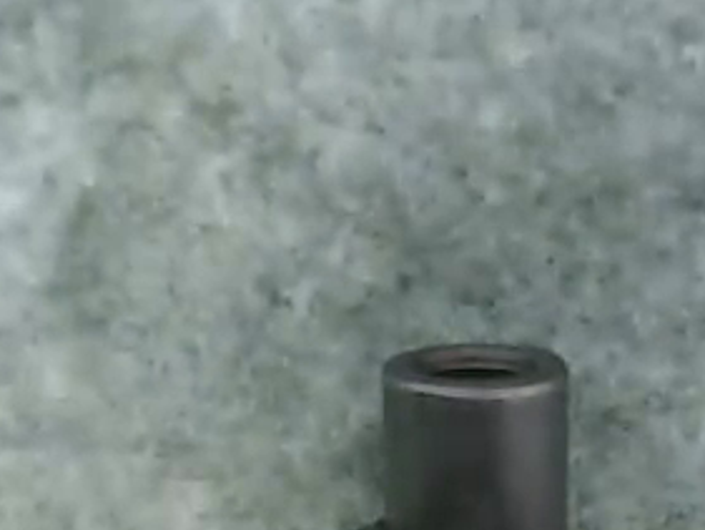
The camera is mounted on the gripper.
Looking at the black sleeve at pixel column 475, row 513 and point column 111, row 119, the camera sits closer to the black sleeve at pixel column 475, row 513.
